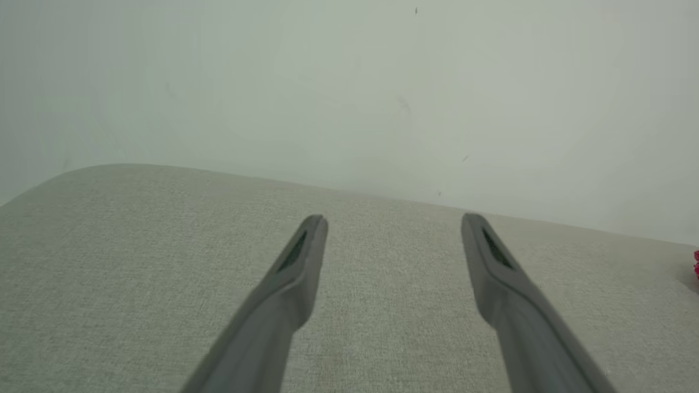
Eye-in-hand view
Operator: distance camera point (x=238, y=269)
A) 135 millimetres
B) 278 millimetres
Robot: B
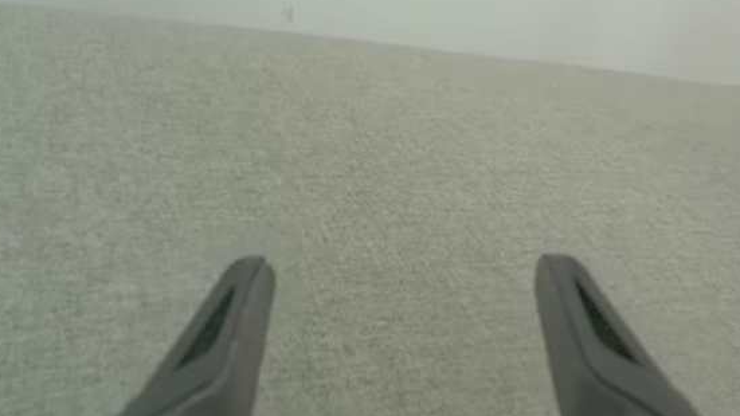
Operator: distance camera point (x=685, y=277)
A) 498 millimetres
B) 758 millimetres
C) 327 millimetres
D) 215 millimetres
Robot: D
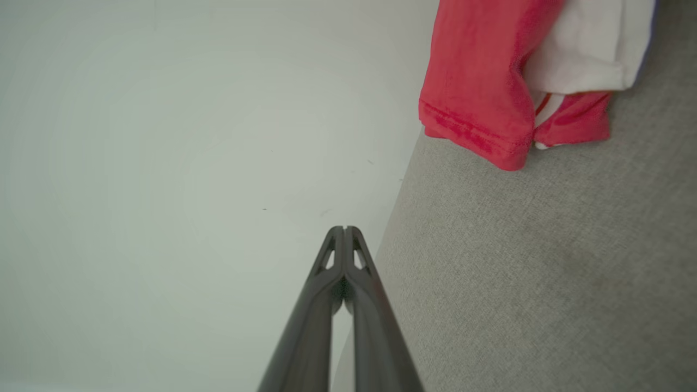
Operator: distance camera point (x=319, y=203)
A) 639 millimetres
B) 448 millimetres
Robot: B
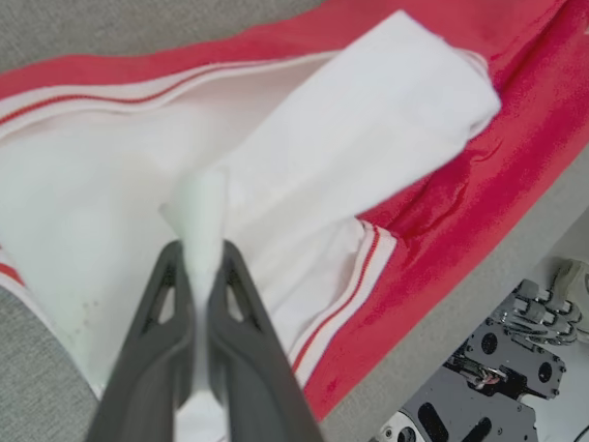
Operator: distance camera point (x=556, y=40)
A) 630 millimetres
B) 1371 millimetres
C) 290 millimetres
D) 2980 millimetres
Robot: C
